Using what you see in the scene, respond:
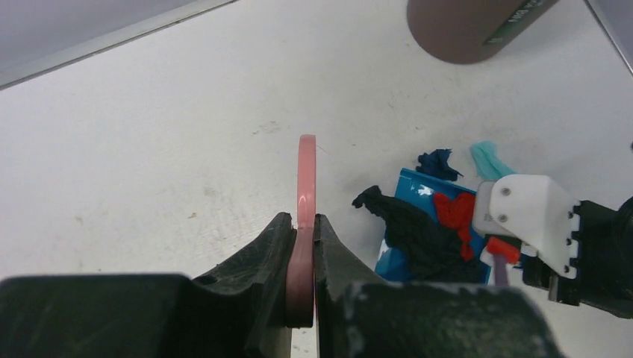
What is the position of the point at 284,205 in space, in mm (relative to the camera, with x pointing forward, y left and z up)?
(436, 40, -30)

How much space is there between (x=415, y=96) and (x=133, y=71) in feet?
1.347

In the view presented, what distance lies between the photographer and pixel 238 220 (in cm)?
43.4

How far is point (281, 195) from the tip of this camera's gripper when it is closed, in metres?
0.292

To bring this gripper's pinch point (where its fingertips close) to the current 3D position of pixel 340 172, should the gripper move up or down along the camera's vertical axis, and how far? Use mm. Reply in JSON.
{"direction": "up", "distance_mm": 31}

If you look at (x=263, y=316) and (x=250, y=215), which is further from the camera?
(x=250, y=215)

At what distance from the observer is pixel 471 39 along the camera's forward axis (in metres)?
0.398

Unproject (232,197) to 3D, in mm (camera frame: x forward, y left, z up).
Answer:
(439, 112, -19)

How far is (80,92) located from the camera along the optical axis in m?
0.465

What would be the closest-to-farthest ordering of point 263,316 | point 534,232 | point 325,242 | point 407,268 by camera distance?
point 263,316 < point 325,242 < point 534,232 < point 407,268

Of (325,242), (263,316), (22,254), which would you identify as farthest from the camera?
(22,254)

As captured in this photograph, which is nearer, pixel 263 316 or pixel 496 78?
pixel 263 316

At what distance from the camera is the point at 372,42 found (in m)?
0.472

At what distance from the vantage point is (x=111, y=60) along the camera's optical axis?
473 mm

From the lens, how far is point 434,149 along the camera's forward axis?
0.447 m

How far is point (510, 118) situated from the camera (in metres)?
0.452

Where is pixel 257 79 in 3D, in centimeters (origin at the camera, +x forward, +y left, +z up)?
(46.5, 8.3, 15.0)

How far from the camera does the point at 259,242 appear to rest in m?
0.105

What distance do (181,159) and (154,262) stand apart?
0.142m

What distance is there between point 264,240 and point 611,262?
0.824 ft

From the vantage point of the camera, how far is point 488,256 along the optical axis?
220 mm

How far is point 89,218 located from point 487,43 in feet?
1.876

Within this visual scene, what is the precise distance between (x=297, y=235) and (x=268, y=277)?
0.043 metres

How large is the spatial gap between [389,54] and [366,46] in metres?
0.035

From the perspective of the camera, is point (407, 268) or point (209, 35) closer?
point (407, 268)

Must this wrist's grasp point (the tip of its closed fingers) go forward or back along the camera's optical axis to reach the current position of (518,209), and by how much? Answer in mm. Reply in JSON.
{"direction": "forward", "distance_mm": 73}

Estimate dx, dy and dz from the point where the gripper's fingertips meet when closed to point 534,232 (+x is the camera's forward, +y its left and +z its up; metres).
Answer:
(0.064, -0.152, -0.016)
